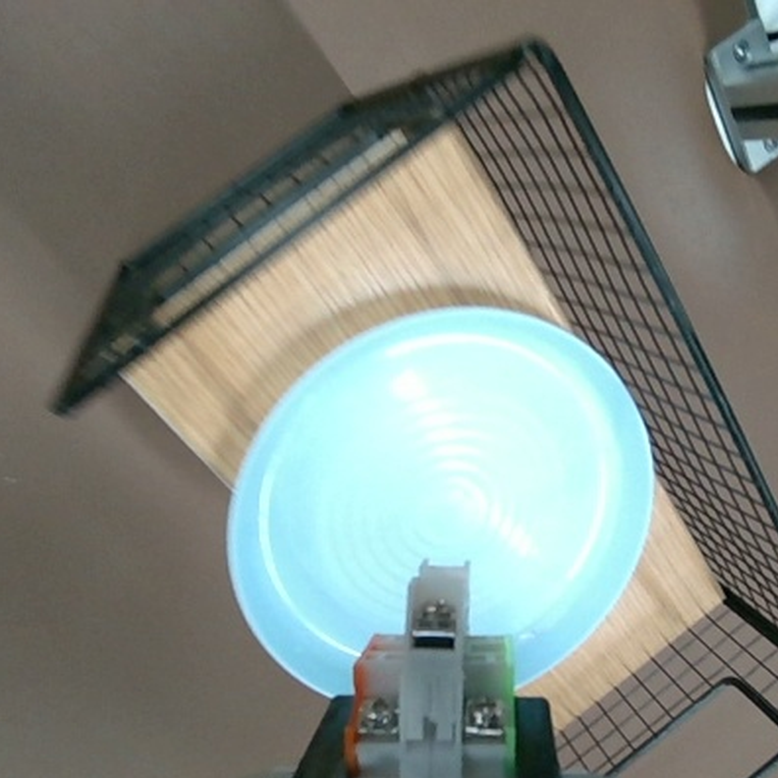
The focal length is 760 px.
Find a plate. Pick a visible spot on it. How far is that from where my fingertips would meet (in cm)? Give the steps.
Where the fingertips would meet: at (437, 767), depth ≈ 16.4 cm
Plate: at (464, 433), depth ≈ 32.1 cm
Ahead = object depth - fingertip depth = 32.1 - 16.4 = 15.7 cm
Right of the fingertips ≈ 0.2 cm
Down from the fingertips ≈ -8.2 cm
Straight-line distance = √(ahead² + right² + down²) = √(15.7² + 0.2² + (-8.2)²) = 17.7 cm
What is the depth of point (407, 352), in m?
0.29
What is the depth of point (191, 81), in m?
0.38
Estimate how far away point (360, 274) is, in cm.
28.6
